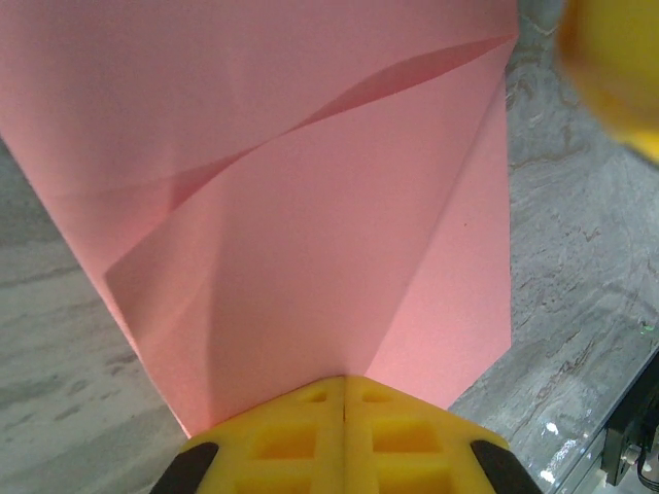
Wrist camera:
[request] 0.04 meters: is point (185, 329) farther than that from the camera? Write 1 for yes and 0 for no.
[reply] 1
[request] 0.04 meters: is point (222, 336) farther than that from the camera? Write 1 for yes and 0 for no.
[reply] 1
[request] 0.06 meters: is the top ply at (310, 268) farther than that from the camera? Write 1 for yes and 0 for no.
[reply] 1
